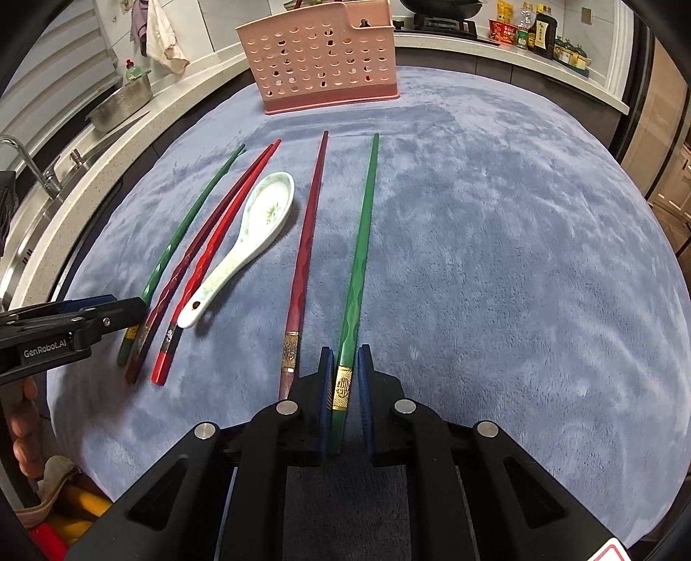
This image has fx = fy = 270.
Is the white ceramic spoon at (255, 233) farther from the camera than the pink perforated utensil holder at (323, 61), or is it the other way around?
pink perforated utensil holder
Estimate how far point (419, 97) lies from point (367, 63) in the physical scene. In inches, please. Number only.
3.1
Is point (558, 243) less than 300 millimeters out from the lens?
yes
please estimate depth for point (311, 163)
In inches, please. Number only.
8.1
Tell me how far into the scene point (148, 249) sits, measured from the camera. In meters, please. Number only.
0.184
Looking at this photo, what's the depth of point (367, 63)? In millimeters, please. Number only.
235
